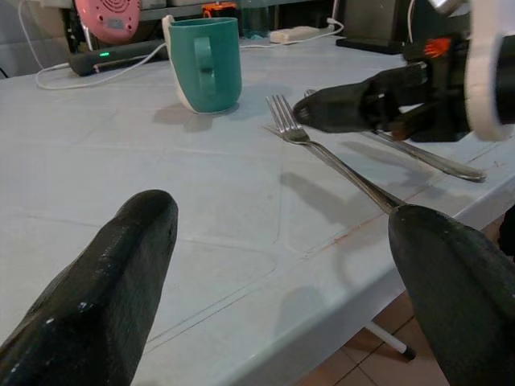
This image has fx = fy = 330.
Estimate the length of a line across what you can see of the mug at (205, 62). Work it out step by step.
Physical size ~ 7.2 cm
Opposite edges: (172, 65), (239, 60)
Size in the image = sqrt((239 - 172)**2 + (65 - 60)**2) = 67 px
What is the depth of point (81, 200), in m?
0.24
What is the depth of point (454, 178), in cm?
24.3
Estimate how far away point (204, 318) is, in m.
0.15
